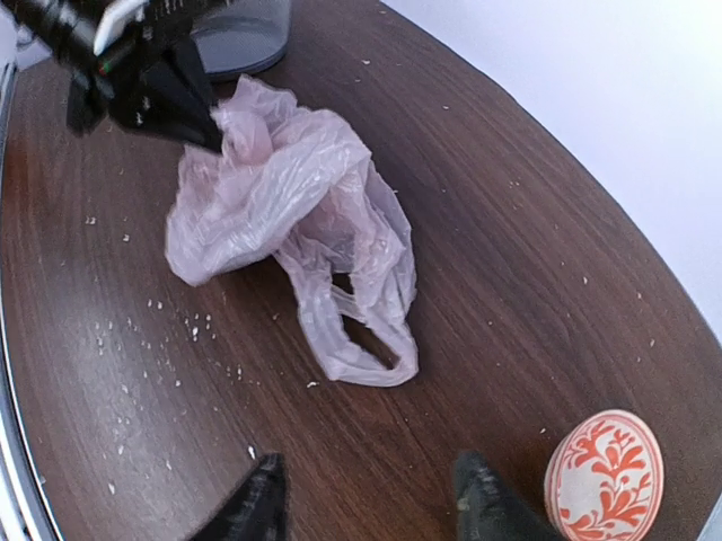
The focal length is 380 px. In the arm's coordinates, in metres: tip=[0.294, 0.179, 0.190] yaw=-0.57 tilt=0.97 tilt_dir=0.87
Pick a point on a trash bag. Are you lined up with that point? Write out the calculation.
Trash bag: at (295, 192)
Spot straight below the gripper: (327, 475)
Error right in the picture ≈ -0.033 m
Error up in the picture ≈ 0.158 m
Picture right, in the arm's axes = (cos(yaw), sin(yaw)) = (cos(-0.57), sin(-0.57)) = (0.842, -0.540)
Picture up, in the arm's axes = (-sin(yaw), cos(yaw)) = (0.540, 0.842)
Move = error right × picture right + error up × picture up = -0.033 × (0.842, -0.540) + 0.158 × (0.540, 0.842) = (0.058, 0.151) m
New position = tip + move = (0.294, 0.179) + (0.058, 0.151) = (0.352, 0.330) m
Length of the move = √(0.058² + 0.151²) = 0.162 m
Lined up (within 0.02 m)? 0.162 ≥ 0.02, so no
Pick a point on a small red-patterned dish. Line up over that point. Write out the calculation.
Small red-patterned dish: at (605, 472)
Spot straight below the gripper: (327, 475)
Error right in the picture ≈ 0.228 m
Error up in the picture ≈ -0.022 m
Picture right, in the arm's axes = (cos(yaw), sin(yaw)) = (cos(-0.57), sin(-0.57)) = (0.842, -0.540)
Picture up, in the arm's axes = (-sin(yaw), cos(yaw)) = (0.540, 0.842)
Move = error right × picture right + error up × picture up = 0.228 × (0.842, -0.540) + (-0.022) × (0.540, 0.842) = (0.180, -0.142) m
New position = tip + move = (0.294, 0.179) + (0.180, -0.142) = (0.474, 0.037) m
Length of the move = √(0.180² + (-0.142)²) = 0.229 m
Lined up already (within 0.02 m)? 0.229 ≥ 0.02, so no
